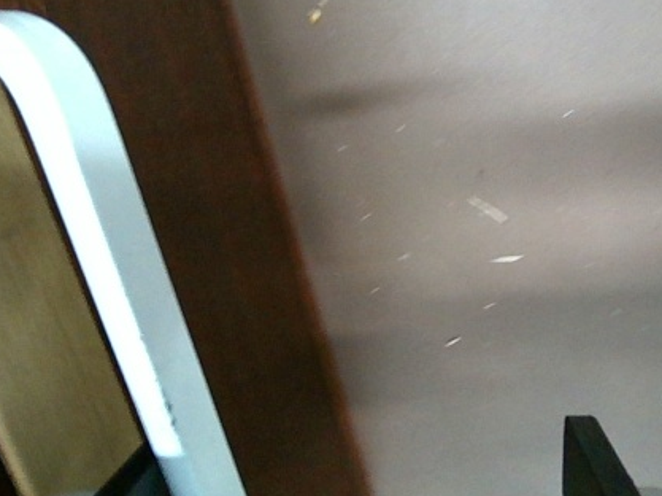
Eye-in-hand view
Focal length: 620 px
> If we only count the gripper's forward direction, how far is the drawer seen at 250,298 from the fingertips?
0.072 m.
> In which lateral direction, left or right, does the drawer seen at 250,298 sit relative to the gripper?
Left.
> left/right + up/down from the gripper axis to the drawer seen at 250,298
0.055 m left; 0.021 m up.
